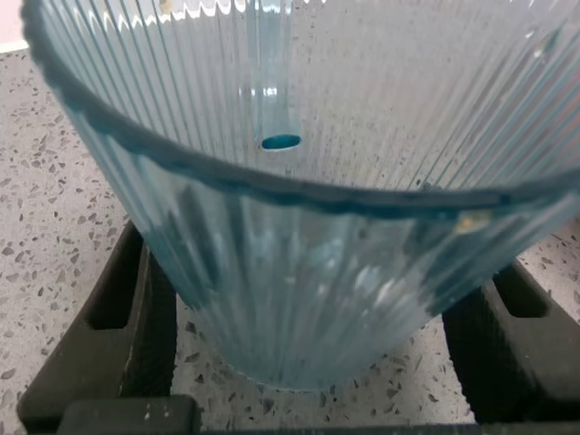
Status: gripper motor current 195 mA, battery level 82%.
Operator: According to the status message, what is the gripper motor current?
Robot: The gripper motor current is 195 mA.
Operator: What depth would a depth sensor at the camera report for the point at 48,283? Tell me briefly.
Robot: That's 13.5 cm.
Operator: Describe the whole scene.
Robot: A translucent, bluish ribbed container with a wide open rim fills much of the view. It sits over a light grey speckled surface, with dark gripper parts on either side of its lower end.
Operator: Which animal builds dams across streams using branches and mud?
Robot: The beaver builds dams across streams using branches and mud.
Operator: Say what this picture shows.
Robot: The picture shows a close-up of a see-through, blue-tinted ribbed container between dark gripper fingers above a speckled surface.
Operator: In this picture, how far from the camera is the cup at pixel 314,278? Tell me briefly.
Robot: Looks like 5.6 cm.
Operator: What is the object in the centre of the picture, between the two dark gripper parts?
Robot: A clear bluish ribbed cup
